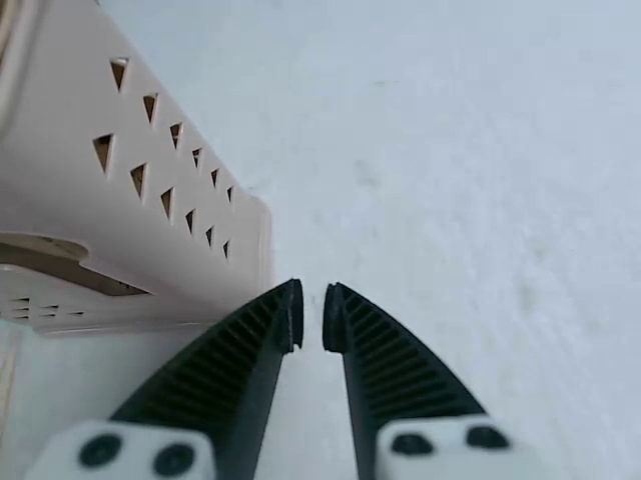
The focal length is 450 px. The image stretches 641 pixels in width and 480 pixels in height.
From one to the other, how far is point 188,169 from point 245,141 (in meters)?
0.11

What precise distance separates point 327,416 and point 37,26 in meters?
0.18

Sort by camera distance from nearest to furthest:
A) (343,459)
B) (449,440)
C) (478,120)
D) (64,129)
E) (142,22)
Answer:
(449,440)
(64,129)
(343,459)
(478,120)
(142,22)

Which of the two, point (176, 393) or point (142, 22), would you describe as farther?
point (142, 22)

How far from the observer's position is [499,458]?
73 mm

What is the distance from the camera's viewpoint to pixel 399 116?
0.26 meters

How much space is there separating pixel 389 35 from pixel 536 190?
0.14m

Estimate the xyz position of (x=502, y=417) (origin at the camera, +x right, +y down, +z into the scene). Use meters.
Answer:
(0.072, 0.075, 0.192)

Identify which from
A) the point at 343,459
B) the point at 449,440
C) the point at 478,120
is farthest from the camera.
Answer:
the point at 478,120

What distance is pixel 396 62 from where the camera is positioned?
279 millimetres

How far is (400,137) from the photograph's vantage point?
0.26m

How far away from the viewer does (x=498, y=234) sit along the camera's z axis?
0.22 metres

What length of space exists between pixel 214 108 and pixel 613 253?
0.808ft

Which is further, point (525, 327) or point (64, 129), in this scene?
point (525, 327)

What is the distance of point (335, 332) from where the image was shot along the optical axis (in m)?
0.13

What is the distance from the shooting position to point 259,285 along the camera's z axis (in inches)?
9.34

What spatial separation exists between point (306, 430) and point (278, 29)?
0.26 meters

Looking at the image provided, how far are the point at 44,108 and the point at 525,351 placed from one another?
0.20 metres

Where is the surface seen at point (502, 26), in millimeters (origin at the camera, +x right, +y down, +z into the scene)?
(102, -128, 270)

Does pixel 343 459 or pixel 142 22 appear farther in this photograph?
pixel 142 22

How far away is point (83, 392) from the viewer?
0.24 meters

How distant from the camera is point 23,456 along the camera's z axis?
9.36 inches

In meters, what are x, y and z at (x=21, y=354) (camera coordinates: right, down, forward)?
(-0.180, 0.067, 0.263)
